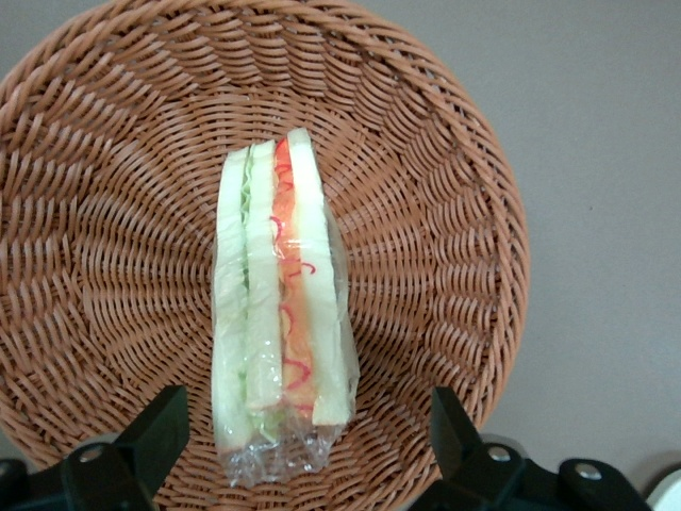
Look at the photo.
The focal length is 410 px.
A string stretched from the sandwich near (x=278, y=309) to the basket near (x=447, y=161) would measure 12.1 cm.
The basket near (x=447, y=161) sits 21.4 cm from the camera.
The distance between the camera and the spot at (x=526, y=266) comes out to 20.5 cm.
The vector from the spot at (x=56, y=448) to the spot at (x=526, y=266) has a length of 26.6 cm.
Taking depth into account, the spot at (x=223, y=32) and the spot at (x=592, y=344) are 29.1 cm apart.
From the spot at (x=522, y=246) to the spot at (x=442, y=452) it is 11.6 cm.
